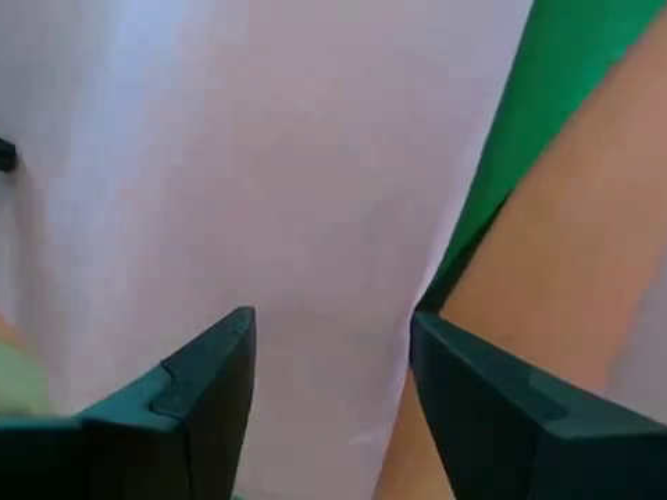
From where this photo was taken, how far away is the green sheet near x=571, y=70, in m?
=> Its depth is about 0.101 metres.
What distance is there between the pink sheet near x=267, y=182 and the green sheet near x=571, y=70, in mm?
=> Around 78 millimetres.
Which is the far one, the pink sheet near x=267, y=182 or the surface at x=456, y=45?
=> The pink sheet near x=267, y=182 sits farther back.
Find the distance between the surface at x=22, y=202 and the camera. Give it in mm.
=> Estimated at 166 millimetres.
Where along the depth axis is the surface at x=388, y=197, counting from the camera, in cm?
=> It's 11.7 centimetres away.
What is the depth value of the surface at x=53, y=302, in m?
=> It's about 0.167 metres away.
